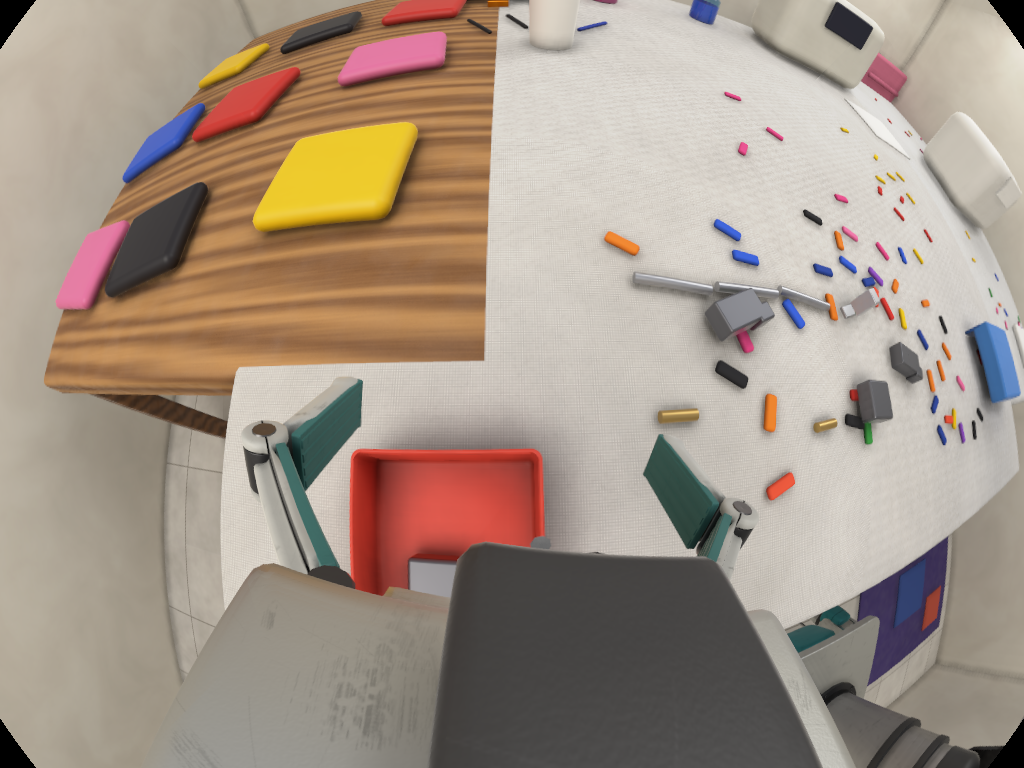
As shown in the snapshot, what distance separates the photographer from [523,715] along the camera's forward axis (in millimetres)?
18

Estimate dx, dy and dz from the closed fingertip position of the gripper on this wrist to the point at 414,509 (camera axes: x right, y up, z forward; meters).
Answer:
(-0.081, -0.082, 0.116)

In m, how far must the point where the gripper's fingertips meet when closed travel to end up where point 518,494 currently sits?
0.139

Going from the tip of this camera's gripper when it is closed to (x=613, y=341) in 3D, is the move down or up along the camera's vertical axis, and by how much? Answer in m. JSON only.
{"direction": "up", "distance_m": 0.062}

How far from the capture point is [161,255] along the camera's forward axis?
0.343 meters

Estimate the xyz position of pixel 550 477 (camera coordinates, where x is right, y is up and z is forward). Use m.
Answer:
(0.032, -0.078, 0.301)

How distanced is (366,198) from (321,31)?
88.4 cm

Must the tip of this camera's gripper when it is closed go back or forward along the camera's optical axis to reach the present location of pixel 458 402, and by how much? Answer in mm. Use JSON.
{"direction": "forward", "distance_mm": 148}

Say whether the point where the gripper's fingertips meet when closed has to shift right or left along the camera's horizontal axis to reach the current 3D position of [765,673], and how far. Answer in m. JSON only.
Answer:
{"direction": "right", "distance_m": 0.023}

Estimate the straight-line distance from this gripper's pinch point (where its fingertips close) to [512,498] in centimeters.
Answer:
14.0

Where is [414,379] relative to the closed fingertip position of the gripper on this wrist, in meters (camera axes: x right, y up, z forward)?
(-0.088, 0.026, 0.154)

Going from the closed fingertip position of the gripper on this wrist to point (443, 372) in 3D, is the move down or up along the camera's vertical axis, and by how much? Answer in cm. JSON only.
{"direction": "up", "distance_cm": 3.2}

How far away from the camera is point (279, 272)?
14.28 inches

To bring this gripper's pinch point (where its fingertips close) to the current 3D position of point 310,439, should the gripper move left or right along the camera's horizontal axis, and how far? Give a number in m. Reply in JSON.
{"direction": "left", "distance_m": 0.070}

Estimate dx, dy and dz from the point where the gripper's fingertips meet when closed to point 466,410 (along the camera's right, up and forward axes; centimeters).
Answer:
(-3.9, -0.1, 14.6)

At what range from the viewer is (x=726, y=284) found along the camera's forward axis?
0.347 meters

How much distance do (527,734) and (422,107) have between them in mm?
652

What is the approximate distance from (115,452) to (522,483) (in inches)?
57.65

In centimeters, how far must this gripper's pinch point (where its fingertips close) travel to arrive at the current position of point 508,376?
15.8

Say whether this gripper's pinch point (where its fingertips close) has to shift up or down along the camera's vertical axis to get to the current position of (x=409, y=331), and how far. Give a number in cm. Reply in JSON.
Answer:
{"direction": "up", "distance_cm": 7.2}
